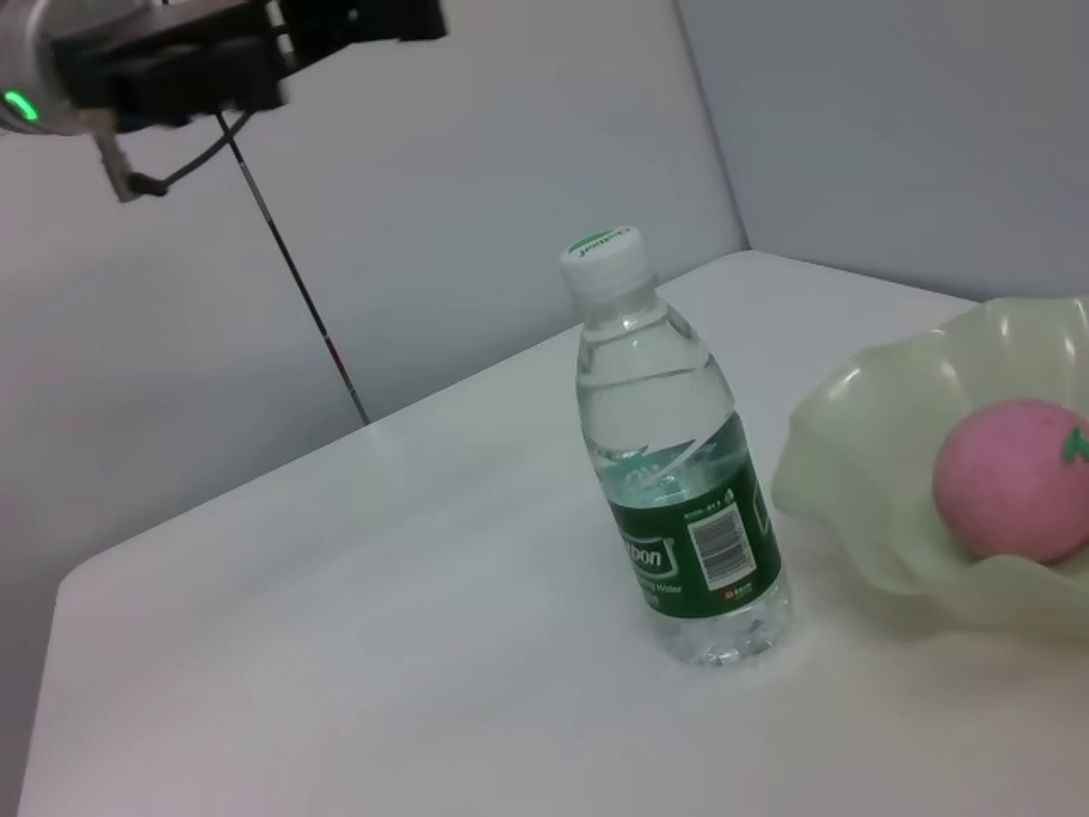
Q: What is the larger object in real life, the bottle or the cap near x=606, y=264?
A: bottle
Q: How must the bottle near x=664, y=433 translate in the camera frame (left/right, up/down, forward/back) to arrive where the cap near x=606, y=264 is? Give it in mm.
A: left 22; up 58; back 18
